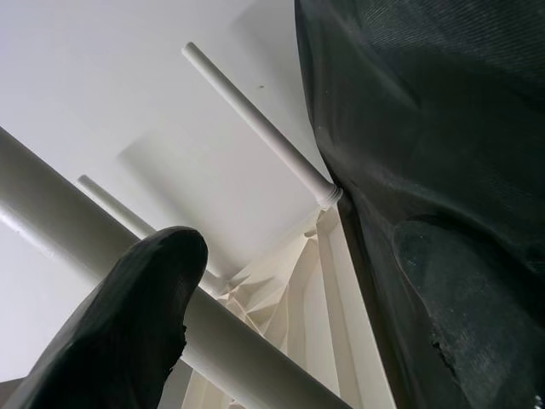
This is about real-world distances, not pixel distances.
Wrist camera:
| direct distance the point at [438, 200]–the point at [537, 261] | 35mm |
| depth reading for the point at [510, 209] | 73mm |
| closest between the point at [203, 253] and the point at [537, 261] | the point at [537, 261] |
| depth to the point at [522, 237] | 68mm |
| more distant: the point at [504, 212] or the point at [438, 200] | the point at [438, 200] |
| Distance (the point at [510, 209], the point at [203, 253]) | 77mm |
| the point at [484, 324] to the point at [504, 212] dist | 24mm |
